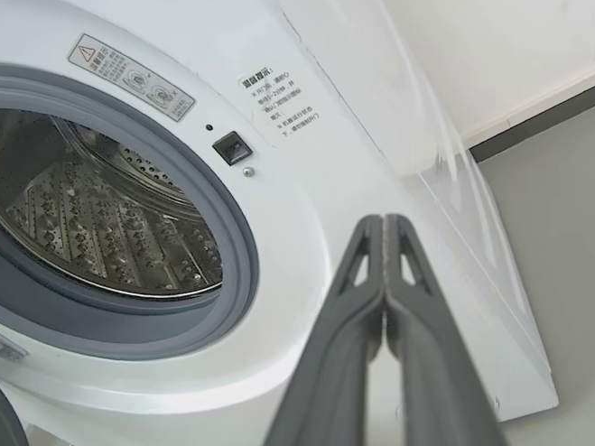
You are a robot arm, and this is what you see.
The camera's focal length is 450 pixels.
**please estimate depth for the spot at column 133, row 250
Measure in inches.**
about 31.8in

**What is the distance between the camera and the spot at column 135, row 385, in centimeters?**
about 59.9cm

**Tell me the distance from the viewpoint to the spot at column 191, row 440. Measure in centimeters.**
about 63.3cm

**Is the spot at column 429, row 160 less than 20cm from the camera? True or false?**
false

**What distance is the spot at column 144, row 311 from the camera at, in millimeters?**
about 608mm

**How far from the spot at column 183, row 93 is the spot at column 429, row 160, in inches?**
about 10.0in

